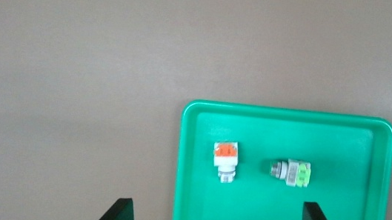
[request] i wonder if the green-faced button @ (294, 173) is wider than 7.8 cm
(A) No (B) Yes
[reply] A
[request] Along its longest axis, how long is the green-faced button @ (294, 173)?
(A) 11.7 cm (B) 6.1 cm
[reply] B
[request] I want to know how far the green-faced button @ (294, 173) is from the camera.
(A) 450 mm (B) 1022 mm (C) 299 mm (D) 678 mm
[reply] A
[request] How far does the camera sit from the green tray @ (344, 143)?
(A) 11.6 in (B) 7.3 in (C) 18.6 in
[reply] C
